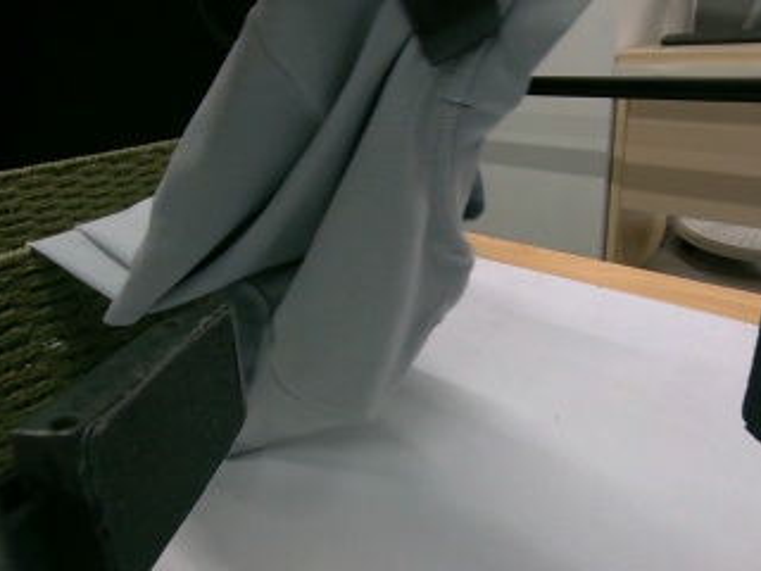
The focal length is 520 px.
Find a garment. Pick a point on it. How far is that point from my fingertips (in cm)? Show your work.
Where the fingertips would meet: at (487, 315), depth ~ 11.2 cm
Garment: at (322, 172), depth ~ 19.4 cm
Forward = object depth - fingertip depth = 19.4 - 11.2 = 8.2 cm
Right of the fingertips ~ -5.5 cm
Down from the fingertips ~ -4.9 cm
Total distance = sqrt(forward**2 + right**2 + down**2) = sqrt(8.2**2 + (-5.5)**2 + (-4.9)**2) = 11.0 cm
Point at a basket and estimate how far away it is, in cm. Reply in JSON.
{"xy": [29, 336], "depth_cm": 28.8}
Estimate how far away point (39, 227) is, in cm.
48.1
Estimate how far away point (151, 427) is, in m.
0.065
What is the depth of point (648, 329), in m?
0.388
